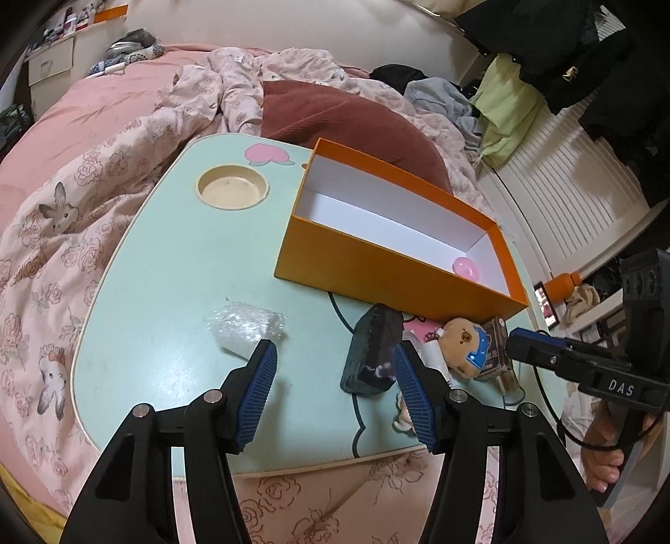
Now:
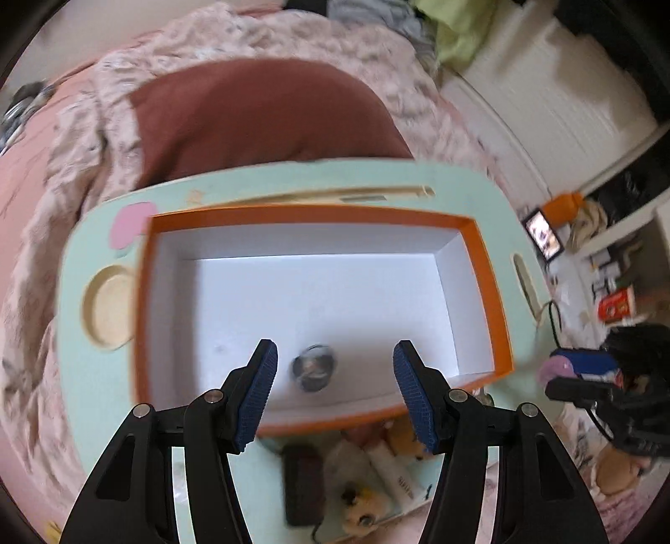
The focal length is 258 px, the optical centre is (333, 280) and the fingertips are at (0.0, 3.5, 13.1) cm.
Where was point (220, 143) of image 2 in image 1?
[343, 139]
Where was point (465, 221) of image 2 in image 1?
[491, 225]
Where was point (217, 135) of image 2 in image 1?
[343, 133]
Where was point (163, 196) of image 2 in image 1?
[295, 152]
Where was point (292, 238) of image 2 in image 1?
[389, 199]
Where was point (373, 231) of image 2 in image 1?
[438, 212]
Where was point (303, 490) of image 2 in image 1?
[386, 340]
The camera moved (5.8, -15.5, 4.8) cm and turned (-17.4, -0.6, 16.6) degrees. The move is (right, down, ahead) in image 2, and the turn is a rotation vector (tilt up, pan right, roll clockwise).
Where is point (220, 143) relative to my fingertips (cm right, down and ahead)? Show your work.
In image 1: (343, 139)
Lens distortion: large, but it mostly cancels out here
With the camera's turn undone = (343, 139) rotated by (17.4, 0.6, -16.6) degrees = (284, 17)
Disparity in y = 17 - 143 = -126 px
Pixels from centre = 17 - 280 = -263 px
Depth = (focal length * move down - pixels from centre * move ahead) / disparity = (258 * (-15.5) - (-263) * 4.8) / (-126) = (-3999 - (-1262.4)) / (-126) = -2736.6 / (-126) = 21.7 cm
Right of the camera: about -11.5 cm
Down from the camera: about -13.9 cm
Offset = (right, down, depth) - fingertips = (-11.5, -13.9, 21.7) - (0.0, 3.5, 13.1) = (-11.5, -17.4, 8.6) cm
Between the fingers? no
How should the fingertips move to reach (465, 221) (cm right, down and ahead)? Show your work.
In image 1: (491, 225)
Lens distortion: too large to triangulate
Estimated depth: about 18.7 cm
Right of the camera: about 10.8 cm
Down from the camera: about -4.8 cm
Offset = (right, down, depth) - fingertips = (10.8, -4.8, 18.7) - (0.0, 3.5, 13.1) = (10.8, -8.3, 5.6) cm
Between the fingers? no
